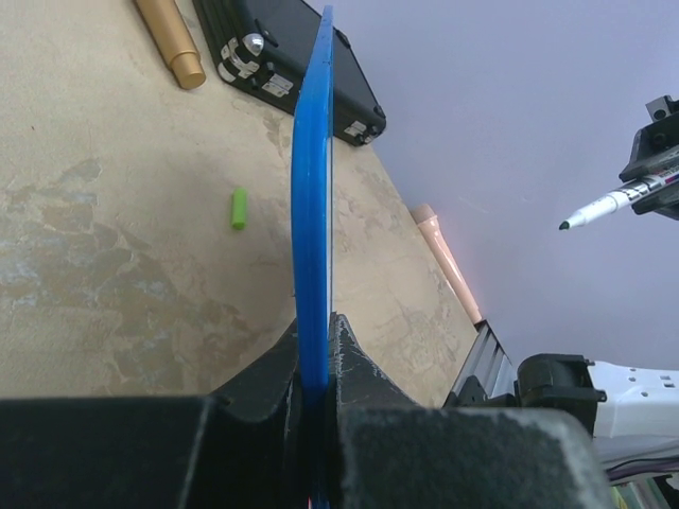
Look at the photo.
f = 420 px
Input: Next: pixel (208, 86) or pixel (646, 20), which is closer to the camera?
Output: pixel (208, 86)
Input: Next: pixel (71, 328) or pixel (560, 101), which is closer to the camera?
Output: pixel (71, 328)
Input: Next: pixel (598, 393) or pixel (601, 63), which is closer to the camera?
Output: pixel (598, 393)
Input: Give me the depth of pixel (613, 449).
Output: That's 26.8in.
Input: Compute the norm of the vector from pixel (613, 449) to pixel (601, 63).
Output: Around 24.2in, point to point.
